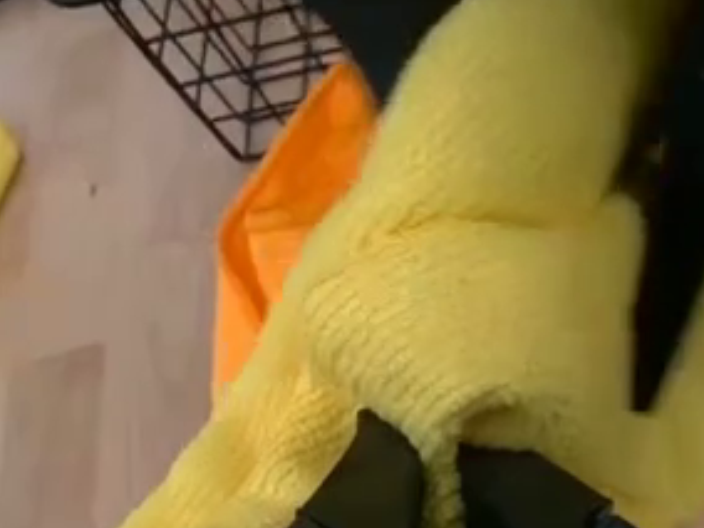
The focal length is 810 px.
Compute the norm of the vector from the point at (x=382, y=499) to the yellow towel at (x=402, y=373). Measure in millimeters. Just the number.
Answer: 17
Range to the yellow towel at (x=402, y=373) (millimeters)? Just the number.
Answer: 89
How much distance separates the camera from the point at (x=516, y=182) (millimeters)? Just the number.
Answer: 98
Checking: how far is the point at (x=474, y=78) from my camera right now (millimeters)? Just the number.
Answer: 100
In this picture, how far from the camera is the point at (x=80, y=234) (millimeters)? Just the number.
Answer: 401
So how far away from us is the point at (x=395, y=444) in this picture (millimeters)? Just the number.
Answer: 91
How far does the point at (x=541, y=13) lie from the point of view of this shot (millimeters)? Just the number.
Answer: 103
what is distance of the point at (x=382, y=499) to the camera
Measure in millimeters. Just the number.
Answer: 76
